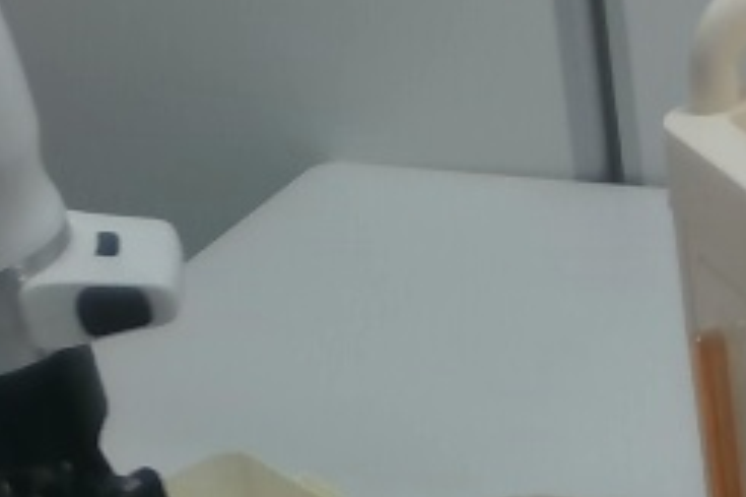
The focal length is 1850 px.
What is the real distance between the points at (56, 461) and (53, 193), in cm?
12.2
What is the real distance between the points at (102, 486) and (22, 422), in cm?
4.8
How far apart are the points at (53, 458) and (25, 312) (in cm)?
7.9
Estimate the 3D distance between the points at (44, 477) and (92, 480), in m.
0.028
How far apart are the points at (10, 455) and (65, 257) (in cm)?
9.7
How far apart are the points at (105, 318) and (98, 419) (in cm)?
6.7
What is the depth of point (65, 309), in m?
0.796
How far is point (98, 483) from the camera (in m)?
0.849
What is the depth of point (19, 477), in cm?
88.5
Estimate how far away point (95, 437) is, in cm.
85.3
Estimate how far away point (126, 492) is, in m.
0.835
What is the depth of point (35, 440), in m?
0.833
